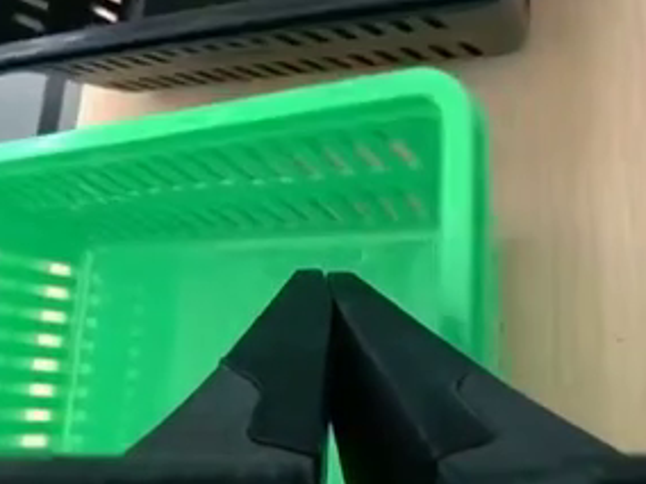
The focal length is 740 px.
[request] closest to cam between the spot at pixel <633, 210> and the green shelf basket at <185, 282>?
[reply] When the spot at pixel <633, 210> and the green shelf basket at <185, 282> are compared by distance to the camera, the closer is the spot at pixel <633, 210>.
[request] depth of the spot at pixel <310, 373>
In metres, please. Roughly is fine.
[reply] The spot at pixel <310, 373> appears at a camera distance of 0.07 metres.
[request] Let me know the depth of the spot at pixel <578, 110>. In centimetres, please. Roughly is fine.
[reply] Relative to the camera, the spot at pixel <578, 110> sits at a depth of 16 centimetres.
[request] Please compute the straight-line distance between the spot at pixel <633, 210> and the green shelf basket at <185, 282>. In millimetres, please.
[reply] Taking depth into account, the spot at pixel <633, 210> and the green shelf basket at <185, 282> are 112 millimetres apart.
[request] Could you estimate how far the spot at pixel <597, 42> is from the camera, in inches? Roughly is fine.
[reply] From where the picture was taken, the spot at pixel <597, 42> is about 7 inches away.
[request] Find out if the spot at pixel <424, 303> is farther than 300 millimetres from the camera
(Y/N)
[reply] N.
